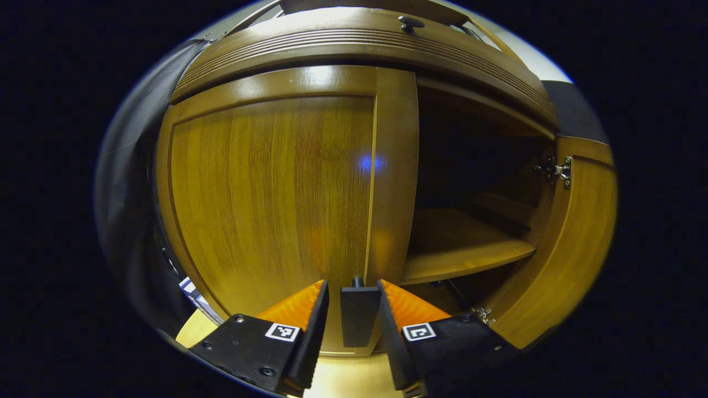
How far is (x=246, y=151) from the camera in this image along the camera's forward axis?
0.112 m

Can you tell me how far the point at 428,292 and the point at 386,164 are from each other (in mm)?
496

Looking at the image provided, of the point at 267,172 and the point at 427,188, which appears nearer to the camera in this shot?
the point at 267,172

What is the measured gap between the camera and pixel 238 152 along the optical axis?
0.112m

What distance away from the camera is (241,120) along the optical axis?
10.4cm

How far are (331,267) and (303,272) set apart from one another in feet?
0.089

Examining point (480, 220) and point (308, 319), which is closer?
point (308, 319)

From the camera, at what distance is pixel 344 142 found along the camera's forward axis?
0.116 m

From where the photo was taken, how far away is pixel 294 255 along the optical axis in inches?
5.49

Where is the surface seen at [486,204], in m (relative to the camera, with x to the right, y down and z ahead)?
(0.295, 0.010, 0.315)

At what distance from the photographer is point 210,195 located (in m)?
0.118

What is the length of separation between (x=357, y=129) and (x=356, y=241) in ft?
0.316

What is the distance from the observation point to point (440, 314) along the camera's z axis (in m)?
0.074

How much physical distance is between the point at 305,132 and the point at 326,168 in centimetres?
3.4

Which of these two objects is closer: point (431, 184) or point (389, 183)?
point (389, 183)

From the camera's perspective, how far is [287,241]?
0.443 feet

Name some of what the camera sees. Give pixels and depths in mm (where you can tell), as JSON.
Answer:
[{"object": "dark knob", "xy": [410, 22]}, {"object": "shelf", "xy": [459, 249], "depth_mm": 215}]

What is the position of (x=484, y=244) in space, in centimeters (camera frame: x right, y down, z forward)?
(20.8, 7.9, 21.9)
